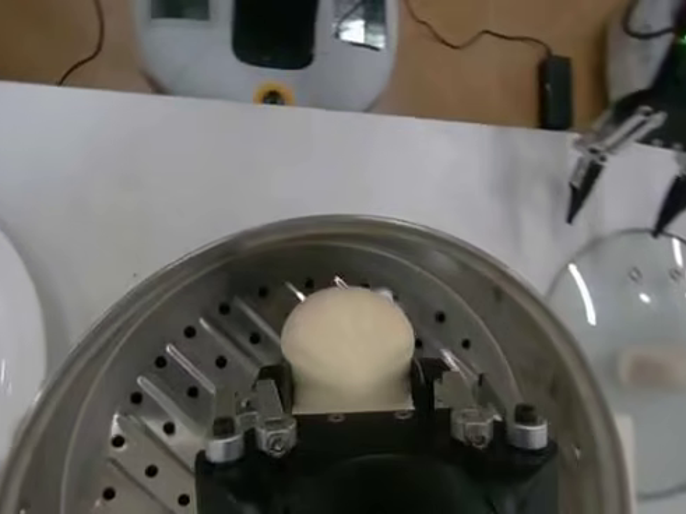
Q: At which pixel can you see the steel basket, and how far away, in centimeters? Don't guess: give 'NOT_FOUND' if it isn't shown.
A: x=159, y=404, 25.5 centimeters
